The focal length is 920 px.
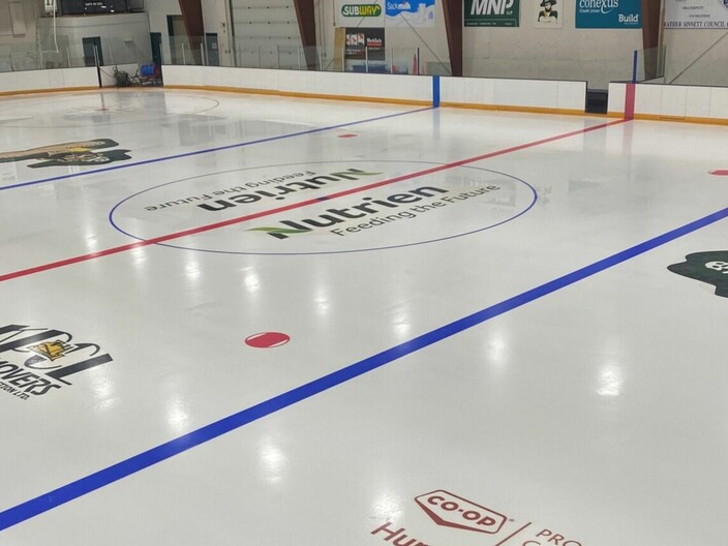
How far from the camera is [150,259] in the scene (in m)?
9.33

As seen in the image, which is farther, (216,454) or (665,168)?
(665,168)

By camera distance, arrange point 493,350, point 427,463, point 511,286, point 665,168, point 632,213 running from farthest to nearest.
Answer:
1. point 665,168
2. point 632,213
3. point 511,286
4. point 493,350
5. point 427,463

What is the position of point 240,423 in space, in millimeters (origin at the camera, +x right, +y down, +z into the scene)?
(-766, 932, 5654)

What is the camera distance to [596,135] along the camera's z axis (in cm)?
1598

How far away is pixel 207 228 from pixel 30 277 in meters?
2.27

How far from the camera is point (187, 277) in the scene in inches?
341

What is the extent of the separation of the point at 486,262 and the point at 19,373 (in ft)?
14.4

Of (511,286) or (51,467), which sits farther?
(511,286)

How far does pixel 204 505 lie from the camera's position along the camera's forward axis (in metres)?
4.75

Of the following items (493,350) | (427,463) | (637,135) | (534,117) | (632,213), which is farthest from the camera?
(534,117)

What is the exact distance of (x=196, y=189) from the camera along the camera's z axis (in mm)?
12683

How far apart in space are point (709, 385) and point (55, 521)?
13.5 ft

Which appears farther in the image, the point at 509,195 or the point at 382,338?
the point at 509,195

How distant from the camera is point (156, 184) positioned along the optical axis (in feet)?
43.2

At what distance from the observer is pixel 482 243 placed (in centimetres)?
948

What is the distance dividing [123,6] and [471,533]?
100ft

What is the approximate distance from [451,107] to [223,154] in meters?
6.93

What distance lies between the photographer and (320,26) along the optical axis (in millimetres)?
26348

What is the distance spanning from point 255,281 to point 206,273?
613mm

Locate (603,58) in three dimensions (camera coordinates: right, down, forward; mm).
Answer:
(5243, -4704, 20254)

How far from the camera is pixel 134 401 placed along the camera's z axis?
19.8 feet

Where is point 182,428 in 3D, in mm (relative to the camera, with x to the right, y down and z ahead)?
(-1120, 960, 5620)
